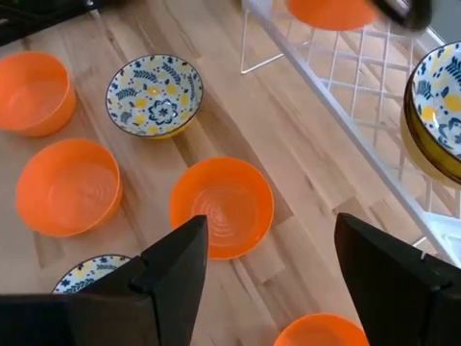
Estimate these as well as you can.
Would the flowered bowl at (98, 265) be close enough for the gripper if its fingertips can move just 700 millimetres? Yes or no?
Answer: Yes.
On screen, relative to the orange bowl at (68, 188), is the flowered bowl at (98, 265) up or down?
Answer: Down.
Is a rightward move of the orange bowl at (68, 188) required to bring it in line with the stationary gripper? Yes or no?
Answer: Yes.
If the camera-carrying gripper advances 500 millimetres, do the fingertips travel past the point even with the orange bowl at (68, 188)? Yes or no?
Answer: Yes.
